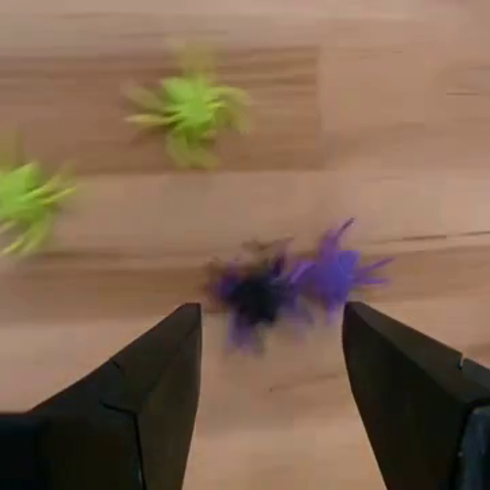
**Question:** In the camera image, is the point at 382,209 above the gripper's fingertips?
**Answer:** yes

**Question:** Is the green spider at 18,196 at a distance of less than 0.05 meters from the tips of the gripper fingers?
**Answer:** no

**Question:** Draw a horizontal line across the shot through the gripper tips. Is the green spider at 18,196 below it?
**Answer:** no

